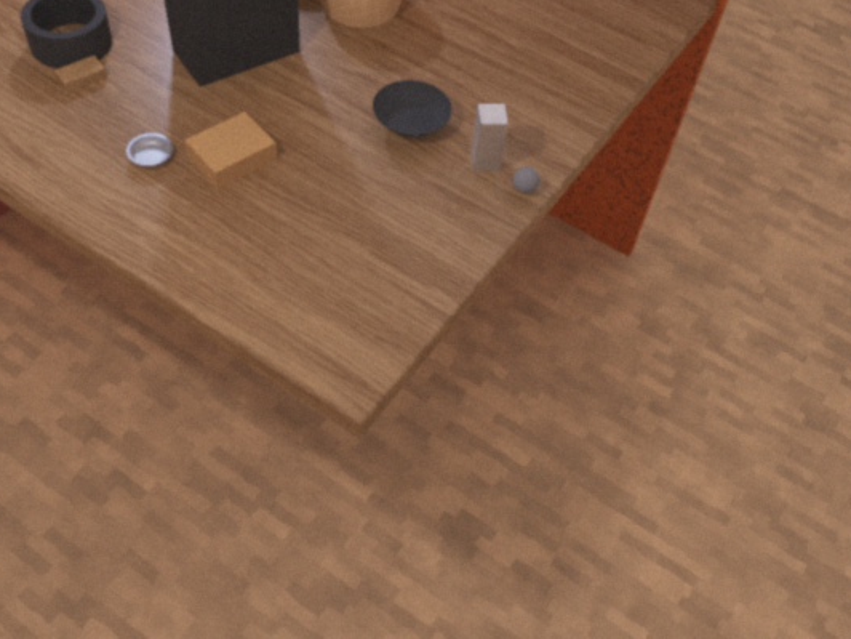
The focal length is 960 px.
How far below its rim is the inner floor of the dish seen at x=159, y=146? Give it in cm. 1.0
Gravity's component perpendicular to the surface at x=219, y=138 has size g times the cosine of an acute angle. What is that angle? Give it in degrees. 0
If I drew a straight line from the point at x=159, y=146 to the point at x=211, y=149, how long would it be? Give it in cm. 7.4
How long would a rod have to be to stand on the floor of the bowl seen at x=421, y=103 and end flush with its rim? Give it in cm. 2.1
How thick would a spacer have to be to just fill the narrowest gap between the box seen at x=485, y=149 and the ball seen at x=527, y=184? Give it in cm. 2.3
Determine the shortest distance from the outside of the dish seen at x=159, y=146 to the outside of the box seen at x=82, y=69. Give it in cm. 12.2
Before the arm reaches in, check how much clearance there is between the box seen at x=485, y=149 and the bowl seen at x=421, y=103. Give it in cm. 3.7
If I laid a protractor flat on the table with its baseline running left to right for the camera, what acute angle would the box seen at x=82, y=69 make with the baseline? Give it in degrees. 38
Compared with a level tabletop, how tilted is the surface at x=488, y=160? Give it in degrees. 90
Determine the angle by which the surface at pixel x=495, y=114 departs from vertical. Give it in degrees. 89
